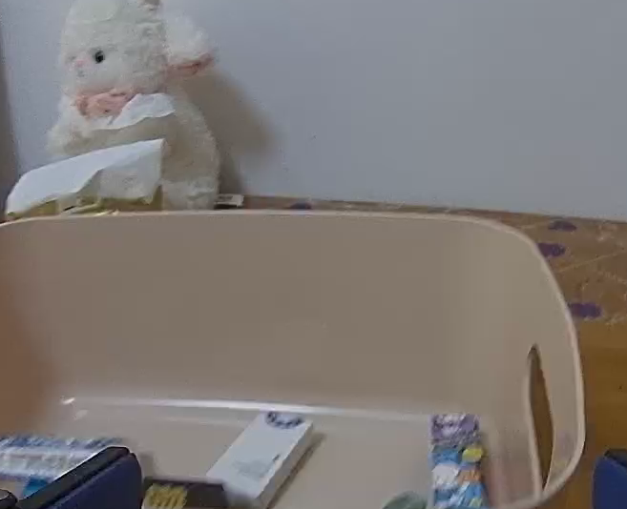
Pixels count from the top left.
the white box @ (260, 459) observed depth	347 mm
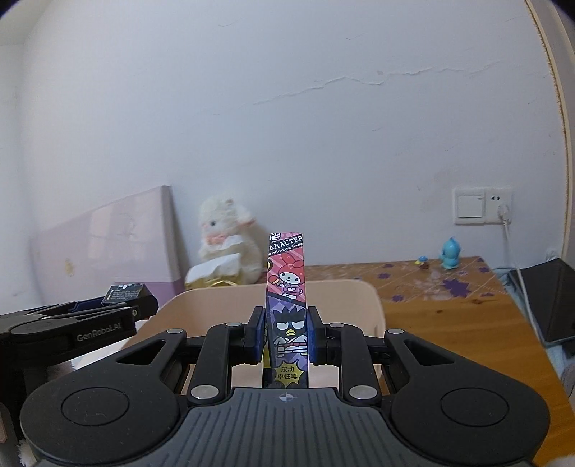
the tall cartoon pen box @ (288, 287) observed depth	139 mm
